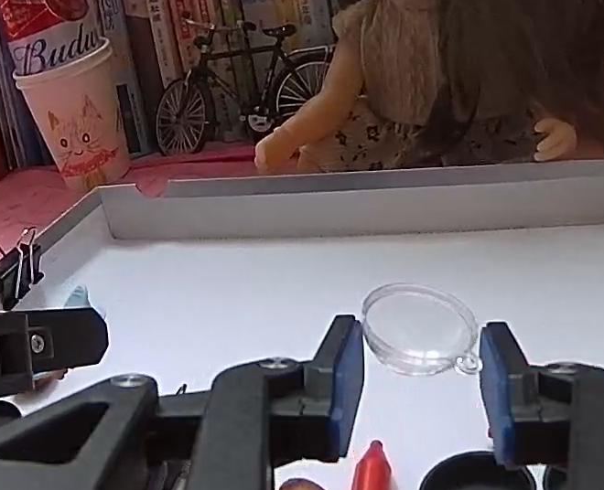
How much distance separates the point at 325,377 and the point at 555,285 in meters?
0.201

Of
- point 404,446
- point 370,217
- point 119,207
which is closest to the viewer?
point 404,446

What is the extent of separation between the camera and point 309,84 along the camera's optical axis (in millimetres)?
489

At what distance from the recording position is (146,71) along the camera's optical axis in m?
0.534

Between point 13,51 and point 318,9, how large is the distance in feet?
0.752

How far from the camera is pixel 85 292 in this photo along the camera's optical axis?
0.344m

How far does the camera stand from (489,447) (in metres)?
0.210

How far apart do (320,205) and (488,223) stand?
0.086 m

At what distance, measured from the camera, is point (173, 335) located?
302 millimetres

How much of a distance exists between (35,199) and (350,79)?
26.6 centimetres

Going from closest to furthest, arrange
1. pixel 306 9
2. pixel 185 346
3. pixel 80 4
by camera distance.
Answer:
1. pixel 185 346
2. pixel 80 4
3. pixel 306 9

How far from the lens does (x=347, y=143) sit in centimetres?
41.7

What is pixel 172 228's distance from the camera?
385 mm

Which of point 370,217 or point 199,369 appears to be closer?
point 199,369

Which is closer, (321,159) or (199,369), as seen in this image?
(199,369)

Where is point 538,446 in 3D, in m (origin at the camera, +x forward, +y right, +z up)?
(0.094, 0.034, -0.031)

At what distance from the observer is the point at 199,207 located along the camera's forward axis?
376 millimetres

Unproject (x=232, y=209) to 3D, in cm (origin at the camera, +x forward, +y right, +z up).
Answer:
(37.0, -3.8, 1.9)

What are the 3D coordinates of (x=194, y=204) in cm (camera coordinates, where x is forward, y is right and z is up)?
(37.7, -6.0, 2.2)

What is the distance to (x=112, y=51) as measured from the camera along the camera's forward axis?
1.701 ft

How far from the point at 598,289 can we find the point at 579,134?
0.330 ft

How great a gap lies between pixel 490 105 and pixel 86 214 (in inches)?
9.23

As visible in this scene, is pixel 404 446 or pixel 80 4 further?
pixel 80 4
